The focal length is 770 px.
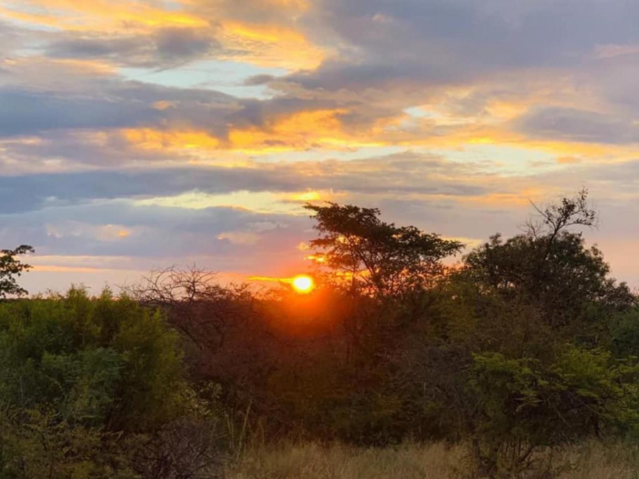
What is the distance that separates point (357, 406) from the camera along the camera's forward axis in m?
16.8

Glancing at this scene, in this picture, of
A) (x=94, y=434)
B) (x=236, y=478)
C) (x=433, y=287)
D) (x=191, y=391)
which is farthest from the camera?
(x=433, y=287)

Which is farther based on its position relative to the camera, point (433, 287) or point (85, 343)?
point (433, 287)

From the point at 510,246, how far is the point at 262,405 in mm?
12749

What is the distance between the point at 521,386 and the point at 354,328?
8.81 m

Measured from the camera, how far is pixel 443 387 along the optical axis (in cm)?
1173

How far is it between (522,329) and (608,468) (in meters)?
2.72

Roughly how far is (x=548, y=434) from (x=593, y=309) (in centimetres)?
1341

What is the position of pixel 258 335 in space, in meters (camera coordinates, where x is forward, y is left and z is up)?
(16.19, 1.28, -2.03)

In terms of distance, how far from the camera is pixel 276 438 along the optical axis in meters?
15.4

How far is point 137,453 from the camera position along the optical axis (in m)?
8.20

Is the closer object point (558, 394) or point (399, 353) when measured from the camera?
point (558, 394)

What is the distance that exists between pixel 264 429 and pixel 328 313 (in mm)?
4390

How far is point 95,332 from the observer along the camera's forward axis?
8.45m

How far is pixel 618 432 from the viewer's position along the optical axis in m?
15.2

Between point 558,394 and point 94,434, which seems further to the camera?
point 558,394

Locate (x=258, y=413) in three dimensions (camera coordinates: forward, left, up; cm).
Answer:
(1558, 124, -353)

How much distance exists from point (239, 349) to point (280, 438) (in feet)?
6.47

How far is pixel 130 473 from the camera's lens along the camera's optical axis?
7789 millimetres

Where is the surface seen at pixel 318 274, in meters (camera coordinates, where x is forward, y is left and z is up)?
(21.20, 0.02, -0.96)

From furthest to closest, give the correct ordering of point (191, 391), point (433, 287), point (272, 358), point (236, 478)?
1. point (433, 287)
2. point (272, 358)
3. point (191, 391)
4. point (236, 478)

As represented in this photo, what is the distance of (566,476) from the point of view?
10945mm

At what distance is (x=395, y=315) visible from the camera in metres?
19.4
